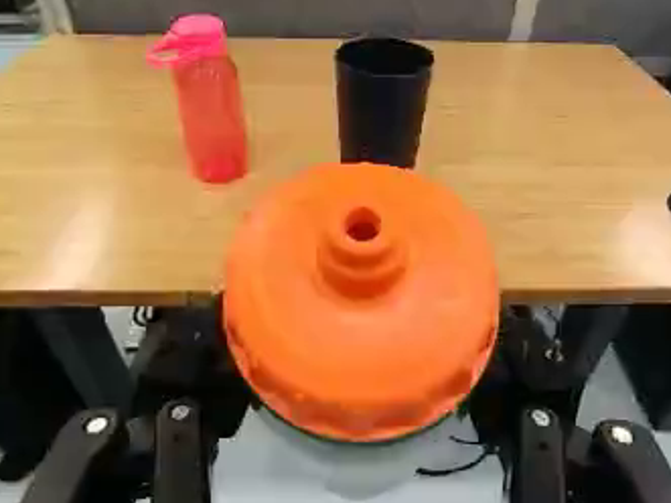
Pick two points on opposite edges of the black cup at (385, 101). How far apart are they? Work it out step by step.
Physical size ~ 8.0 cm
Opposite edges: (336, 96), (425, 105)
Size in pixels = sqrt((425 - 336)**2 + (105 - 96)**2) = 89 px
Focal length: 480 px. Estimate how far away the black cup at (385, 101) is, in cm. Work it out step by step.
Depth = focal length * physical size / size in pixels = 480 * 8.0 / 89 = 43.1 cm
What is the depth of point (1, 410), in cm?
84.1
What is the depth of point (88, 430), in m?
0.115
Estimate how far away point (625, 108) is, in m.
0.729
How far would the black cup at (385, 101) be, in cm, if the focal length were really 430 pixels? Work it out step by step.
Depth = focal length * physical size / size in pixels = 430 * 8.0 / 89 = 38.7 cm
